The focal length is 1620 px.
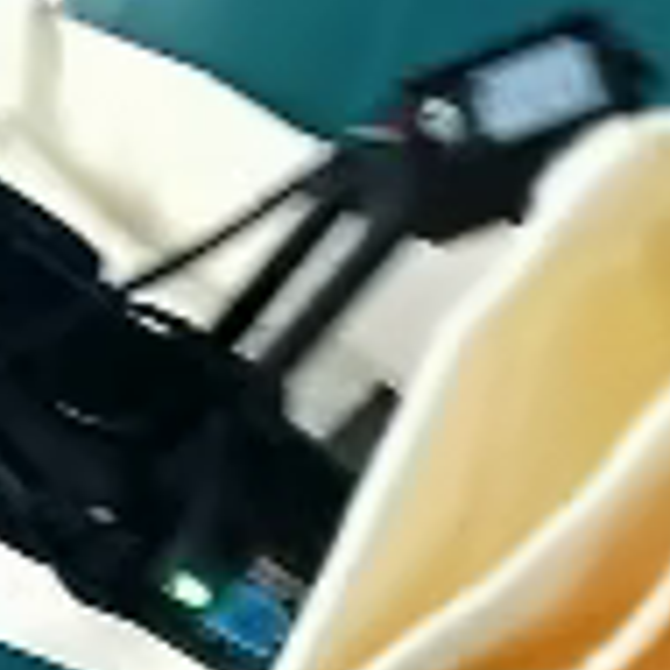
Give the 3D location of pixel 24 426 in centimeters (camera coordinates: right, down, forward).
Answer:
(-6.4, 1.8, 33.1)

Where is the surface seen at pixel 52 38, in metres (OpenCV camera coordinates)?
(-0.097, -0.101, 0.569)

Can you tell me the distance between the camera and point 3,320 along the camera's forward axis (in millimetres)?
331

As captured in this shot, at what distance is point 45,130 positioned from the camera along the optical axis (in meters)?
0.568

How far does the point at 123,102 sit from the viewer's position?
1.802 ft

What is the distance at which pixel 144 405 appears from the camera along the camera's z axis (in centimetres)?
34.3

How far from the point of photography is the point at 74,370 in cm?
33.7

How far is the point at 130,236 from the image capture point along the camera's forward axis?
53.9 centimetres

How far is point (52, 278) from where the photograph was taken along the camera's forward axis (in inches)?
13.54

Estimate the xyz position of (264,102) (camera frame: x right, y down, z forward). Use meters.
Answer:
(-0.023, -0.074, 0.536)

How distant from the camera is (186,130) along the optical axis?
0.534 m

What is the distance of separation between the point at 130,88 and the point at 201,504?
24.1 centimetres

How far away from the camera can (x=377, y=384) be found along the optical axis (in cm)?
47.5
